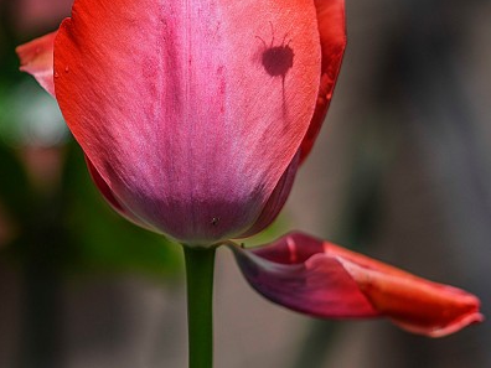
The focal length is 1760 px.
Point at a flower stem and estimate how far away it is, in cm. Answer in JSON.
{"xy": [200, 305], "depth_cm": 33.0}
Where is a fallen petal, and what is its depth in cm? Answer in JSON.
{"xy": [353, 286], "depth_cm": 34.5}
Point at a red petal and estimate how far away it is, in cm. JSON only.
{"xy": [191, 76], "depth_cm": 32.4}
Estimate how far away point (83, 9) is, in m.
0.32
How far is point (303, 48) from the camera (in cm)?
32.3
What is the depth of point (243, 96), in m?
0.32
